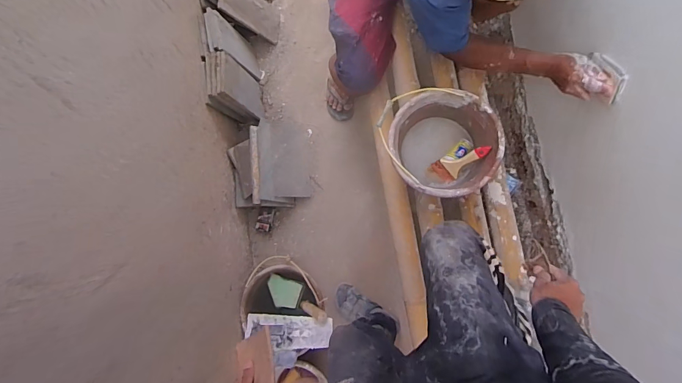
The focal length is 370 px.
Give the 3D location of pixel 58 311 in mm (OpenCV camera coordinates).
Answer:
(-413, 176, 529)

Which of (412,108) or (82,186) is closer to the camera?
(82,186)

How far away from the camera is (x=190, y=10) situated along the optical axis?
3.967 ft

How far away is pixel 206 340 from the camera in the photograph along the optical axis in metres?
0.957

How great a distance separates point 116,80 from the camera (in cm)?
76.7

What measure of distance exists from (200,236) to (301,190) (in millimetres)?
483

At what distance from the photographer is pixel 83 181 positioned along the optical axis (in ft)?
2.055

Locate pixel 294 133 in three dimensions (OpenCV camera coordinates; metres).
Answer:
(-0.184, -0.230, 1.438)

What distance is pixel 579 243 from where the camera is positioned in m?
1.126

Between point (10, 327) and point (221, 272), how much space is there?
2.204 ft

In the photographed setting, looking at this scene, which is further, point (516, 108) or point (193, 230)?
point (516, 108)

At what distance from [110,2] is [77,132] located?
35.9cm

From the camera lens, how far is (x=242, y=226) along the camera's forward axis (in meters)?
1.364

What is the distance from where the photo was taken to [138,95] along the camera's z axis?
84.4 cm

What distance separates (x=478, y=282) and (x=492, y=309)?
52 millimetres

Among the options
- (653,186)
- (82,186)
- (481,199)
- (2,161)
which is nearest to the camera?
(2,161)

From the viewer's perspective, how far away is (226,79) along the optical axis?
1226mm

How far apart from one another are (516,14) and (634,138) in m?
0.577

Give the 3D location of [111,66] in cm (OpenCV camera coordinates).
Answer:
(-48.4, -26.3, 75.3)

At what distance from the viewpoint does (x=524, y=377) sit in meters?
0.515

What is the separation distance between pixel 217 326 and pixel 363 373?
49.6 cm

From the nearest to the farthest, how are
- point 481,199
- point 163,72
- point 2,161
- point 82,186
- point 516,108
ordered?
1. point 2,161
2. point 82,186
3. point 163,72
4. point 481,199
5. point 516,108
